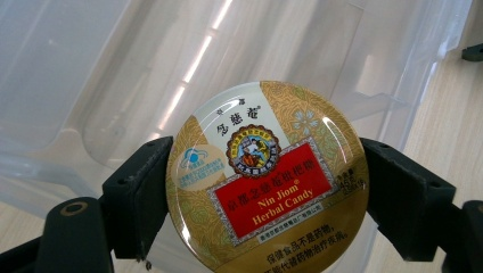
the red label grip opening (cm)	1.4
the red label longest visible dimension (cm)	3.4
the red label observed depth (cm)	8.0
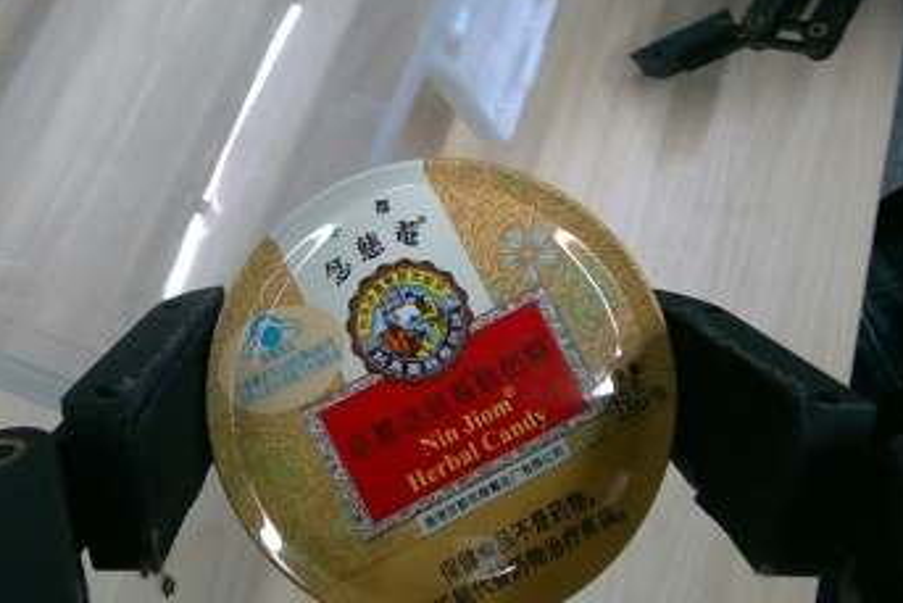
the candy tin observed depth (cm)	8.1
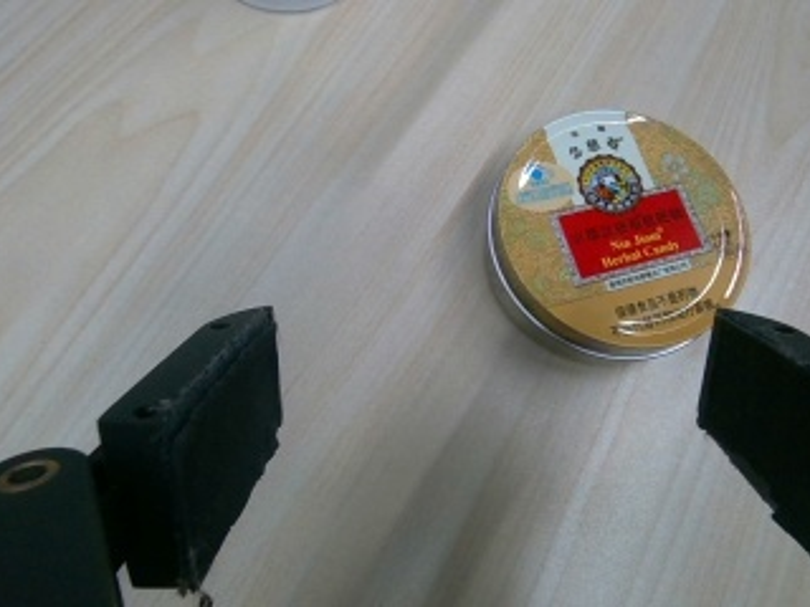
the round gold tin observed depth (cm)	14.5
